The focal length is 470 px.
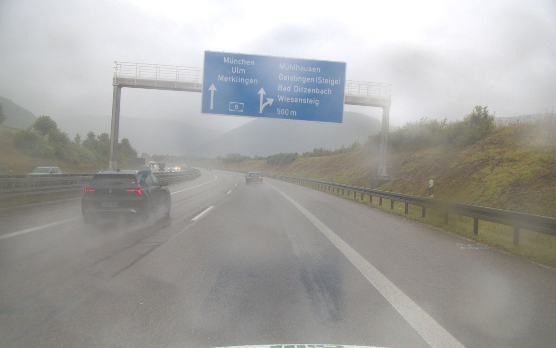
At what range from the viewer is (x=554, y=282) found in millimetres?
6445

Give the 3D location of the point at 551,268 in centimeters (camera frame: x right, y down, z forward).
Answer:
(435, 149, 757)

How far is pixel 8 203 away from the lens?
19.4 m

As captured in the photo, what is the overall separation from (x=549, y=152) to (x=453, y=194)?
474 centimetres

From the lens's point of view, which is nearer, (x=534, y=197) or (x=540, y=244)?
(x=540, y=244)

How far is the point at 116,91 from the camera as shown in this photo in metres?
35.4

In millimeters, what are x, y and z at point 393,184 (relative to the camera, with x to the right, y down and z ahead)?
(8113, 898, 34185)

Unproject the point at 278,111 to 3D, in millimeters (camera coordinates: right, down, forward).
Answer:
(-348, -4413, 36089)

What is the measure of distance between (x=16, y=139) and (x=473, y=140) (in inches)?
2836

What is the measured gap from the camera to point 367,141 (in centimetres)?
3627

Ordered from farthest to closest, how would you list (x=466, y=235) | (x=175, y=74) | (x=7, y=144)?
(x=7, y=144) > (x=175, y=74) > (x=466, y=235)

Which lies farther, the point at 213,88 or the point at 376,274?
the point at 213,88

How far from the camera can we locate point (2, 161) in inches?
2526

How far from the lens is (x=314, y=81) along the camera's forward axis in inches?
1427

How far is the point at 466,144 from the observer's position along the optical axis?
3329cm

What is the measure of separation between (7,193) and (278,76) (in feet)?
71.2

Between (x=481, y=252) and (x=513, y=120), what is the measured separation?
2565 cm

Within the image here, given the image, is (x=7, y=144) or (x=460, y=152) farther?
(x=7, y=144)

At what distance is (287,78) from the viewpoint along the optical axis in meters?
36.0

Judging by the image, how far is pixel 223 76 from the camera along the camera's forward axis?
35699mm

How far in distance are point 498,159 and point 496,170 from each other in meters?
1.78

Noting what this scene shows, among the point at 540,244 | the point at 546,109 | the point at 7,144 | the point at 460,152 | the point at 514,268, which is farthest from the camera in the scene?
the point at 7,144

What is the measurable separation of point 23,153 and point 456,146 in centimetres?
6956
